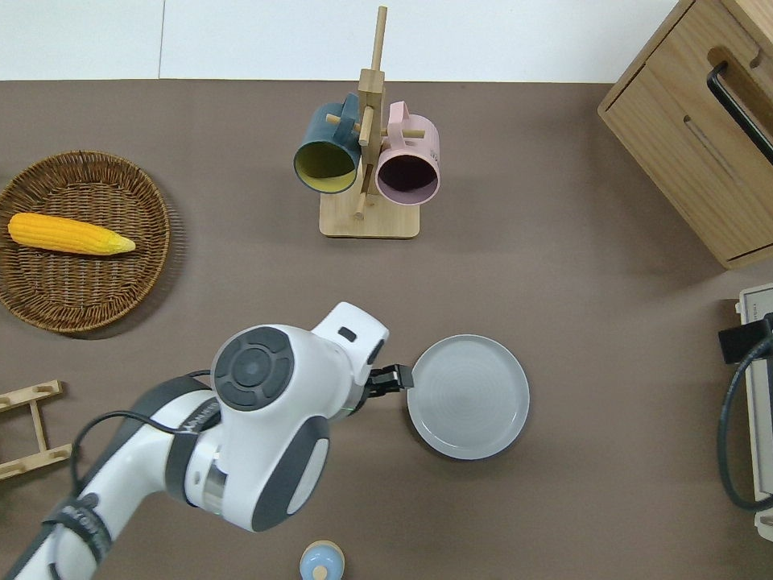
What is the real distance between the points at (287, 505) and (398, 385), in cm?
22.9
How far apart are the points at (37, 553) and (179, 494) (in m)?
0.107
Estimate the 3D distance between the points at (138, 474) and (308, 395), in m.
0.163
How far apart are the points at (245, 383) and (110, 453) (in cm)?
14.2
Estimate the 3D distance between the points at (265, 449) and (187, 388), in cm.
11.3
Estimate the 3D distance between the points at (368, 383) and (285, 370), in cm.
21.9
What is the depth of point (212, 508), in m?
0.465
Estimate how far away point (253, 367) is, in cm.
43.8
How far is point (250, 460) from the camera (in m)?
0.445
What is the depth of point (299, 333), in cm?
47.2
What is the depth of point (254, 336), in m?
0.450
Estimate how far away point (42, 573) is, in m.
0.390
